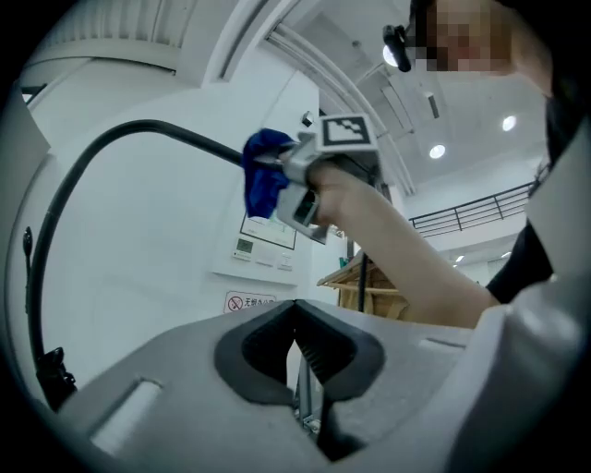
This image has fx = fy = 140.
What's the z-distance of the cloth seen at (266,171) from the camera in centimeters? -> 20.5
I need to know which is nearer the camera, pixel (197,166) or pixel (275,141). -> pixel (275,141)
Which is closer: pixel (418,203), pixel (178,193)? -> pixel (178,193)
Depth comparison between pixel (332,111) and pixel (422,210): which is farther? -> pixel (422,210)
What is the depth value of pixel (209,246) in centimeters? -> 50.8
